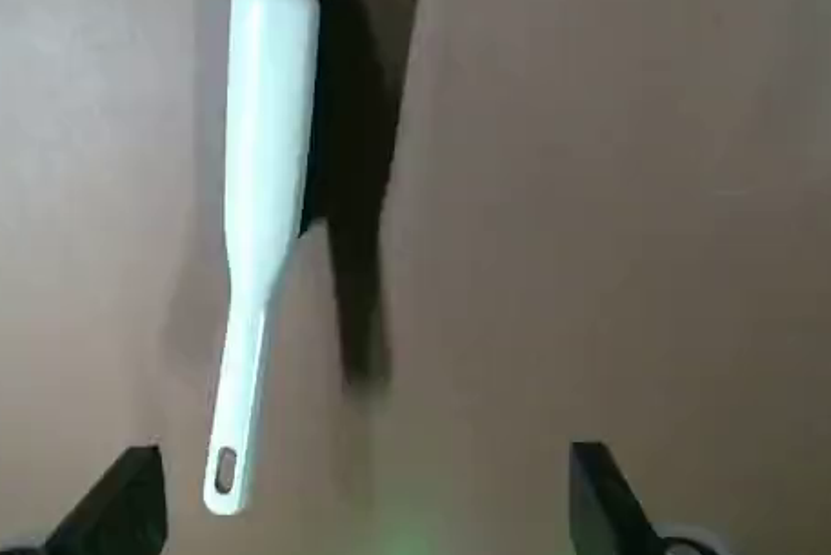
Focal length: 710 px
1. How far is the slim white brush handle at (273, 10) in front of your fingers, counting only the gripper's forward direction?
~15.0 centimeters.
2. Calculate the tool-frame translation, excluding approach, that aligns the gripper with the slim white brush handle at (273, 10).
Left: 4.9 centimeters, up: 11.9 centimeters.
